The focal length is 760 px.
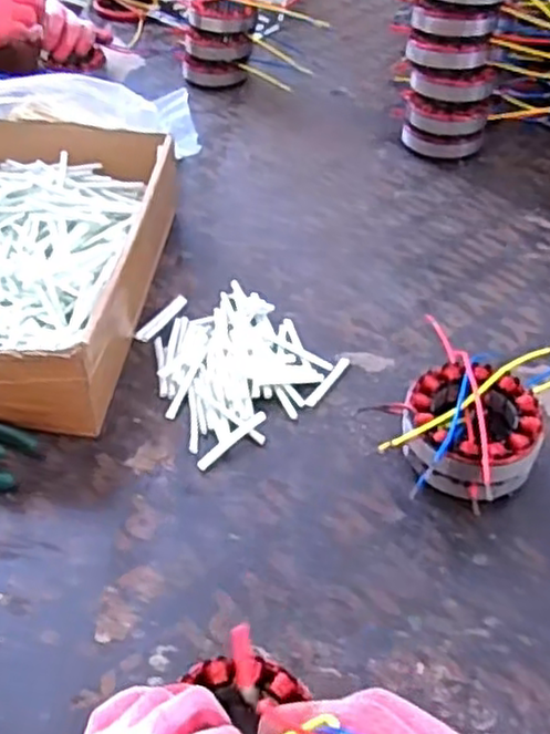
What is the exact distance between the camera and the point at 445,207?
2.615ft

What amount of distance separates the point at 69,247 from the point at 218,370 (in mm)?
201

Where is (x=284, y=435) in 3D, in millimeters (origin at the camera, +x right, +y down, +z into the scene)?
(7, 50, 572)

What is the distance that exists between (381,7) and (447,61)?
419 millimetres

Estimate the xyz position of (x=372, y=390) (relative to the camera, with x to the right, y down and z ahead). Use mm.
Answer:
(76, 17, 607)

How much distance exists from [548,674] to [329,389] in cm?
24.5

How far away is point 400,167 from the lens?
0.848 metres

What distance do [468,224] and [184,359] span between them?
0.341 metres

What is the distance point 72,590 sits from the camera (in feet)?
1.562

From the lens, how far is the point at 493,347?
64.5 cm

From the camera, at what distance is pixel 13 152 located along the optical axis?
745mm

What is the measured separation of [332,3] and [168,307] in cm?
72.4

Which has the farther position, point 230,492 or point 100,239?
point 100,239

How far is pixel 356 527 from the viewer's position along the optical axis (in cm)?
52.2

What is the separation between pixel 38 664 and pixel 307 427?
0.245m

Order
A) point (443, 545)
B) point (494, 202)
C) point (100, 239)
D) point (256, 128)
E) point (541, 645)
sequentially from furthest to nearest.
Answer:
point (256, 128)
point (494, 202)
point (100, 239)
point (443, 545)
point (541, 645)

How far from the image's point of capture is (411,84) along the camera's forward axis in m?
0.824

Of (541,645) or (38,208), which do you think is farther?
(38,208)

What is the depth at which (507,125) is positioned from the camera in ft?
2.994

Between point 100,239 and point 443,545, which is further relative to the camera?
point 100,239

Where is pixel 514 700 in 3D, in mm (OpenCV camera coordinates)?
(132, 185, 445)

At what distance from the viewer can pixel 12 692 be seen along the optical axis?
17.21 inches

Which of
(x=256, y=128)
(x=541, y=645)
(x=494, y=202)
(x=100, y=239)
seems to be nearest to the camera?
(x=541, y=645)
